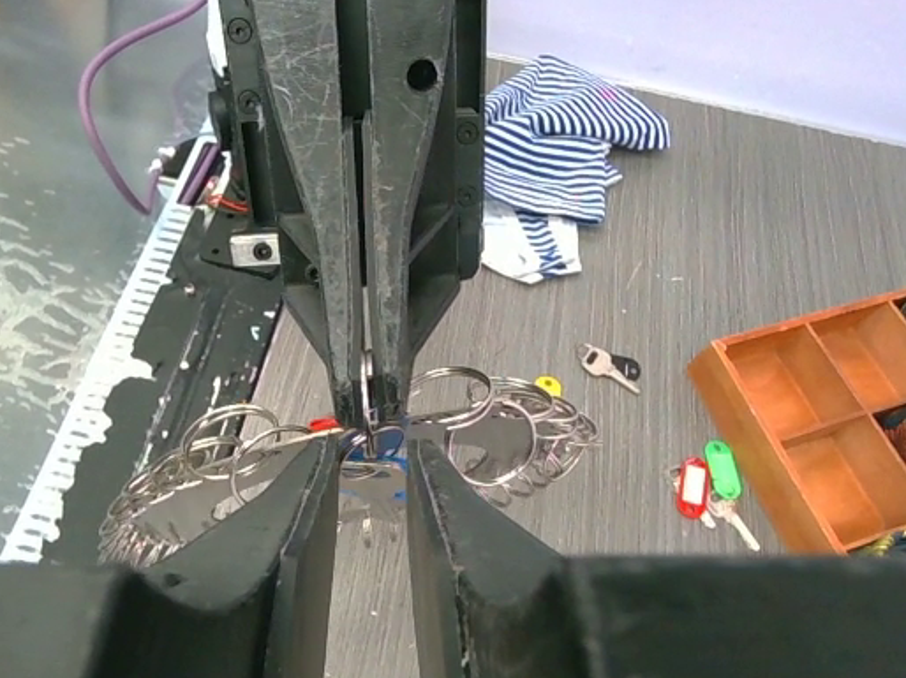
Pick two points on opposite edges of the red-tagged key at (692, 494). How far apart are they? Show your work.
Physical size ≈ 4.8 cm
Edge pixels: (689, 518), (698, 459)
Size in pixels = √((698 − 689)² + (518 − 459)²) = 60 px
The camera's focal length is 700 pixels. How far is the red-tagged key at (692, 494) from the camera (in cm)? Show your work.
Depth = focal length × physical size / size in pixels = 700 × 4.8 / 60 = 56.0 cm
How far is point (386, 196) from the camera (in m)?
0.156
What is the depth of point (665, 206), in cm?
66.9
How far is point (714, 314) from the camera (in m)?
0.615
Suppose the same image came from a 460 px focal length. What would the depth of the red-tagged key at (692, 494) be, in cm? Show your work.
Depth = focal length × physical size / size in pixels = 460 × 4.8 / 60 = 36.8 cm
